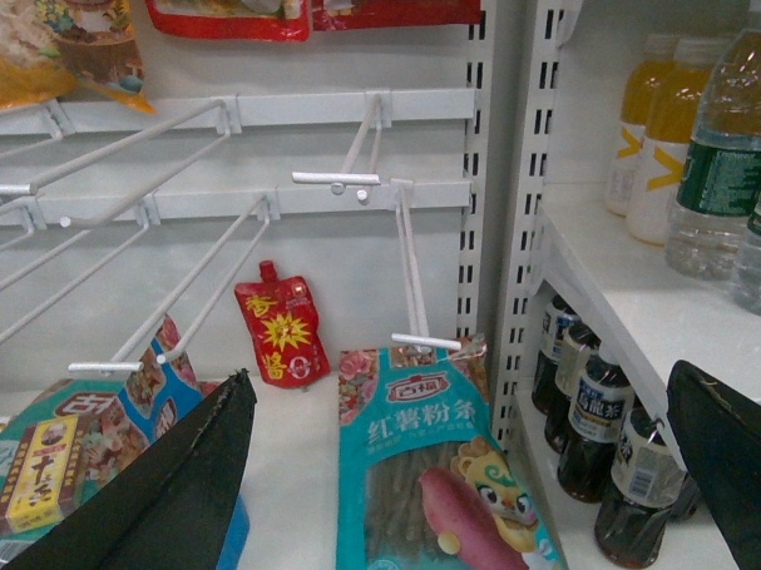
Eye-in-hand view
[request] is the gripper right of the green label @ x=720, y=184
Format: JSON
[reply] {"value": false}
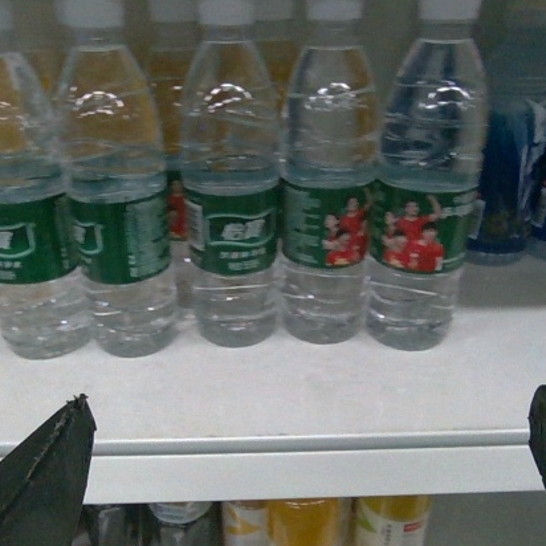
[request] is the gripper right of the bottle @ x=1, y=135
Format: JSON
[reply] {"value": true}
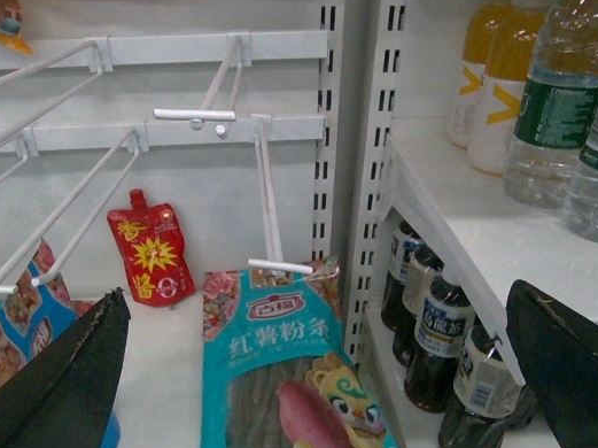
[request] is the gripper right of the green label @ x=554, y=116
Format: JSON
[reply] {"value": false}
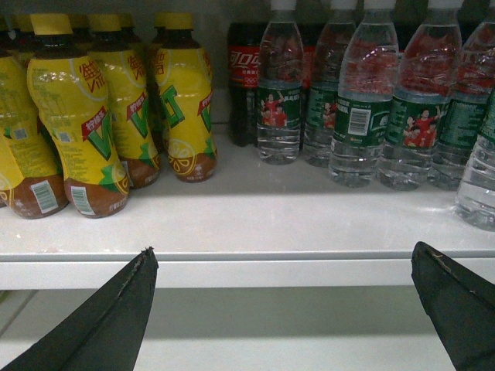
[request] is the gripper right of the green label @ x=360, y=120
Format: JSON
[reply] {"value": false}
